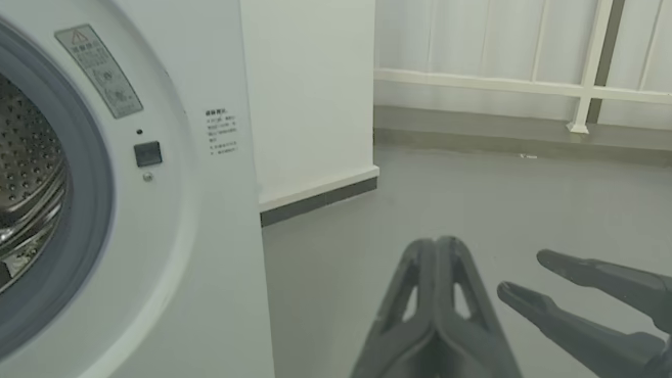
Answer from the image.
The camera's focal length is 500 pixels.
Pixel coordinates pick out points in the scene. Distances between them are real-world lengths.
The estimated distance from point (334, 264) to point (464, 134) is 0.92 m.
Of point (463, 68) and point (334, 264), the camera is closer to point (334, 264).
The range from the camera to point (464, 134) is 1.87 m.
In this image, the depth of point (471, 190) is roughly 1.55 m.
Weighing point (274, 294) against point (5, 317) for camera distance, the nearer is point (5, 317).
The distance from point (274, 294) to point (463, 68) is 1.26 m.
As far as I can tell, point (397, 95) is 2.09 m from the camera.
The actual distance between point (471, 190) and point (397, 95) is close to 0.69 m.
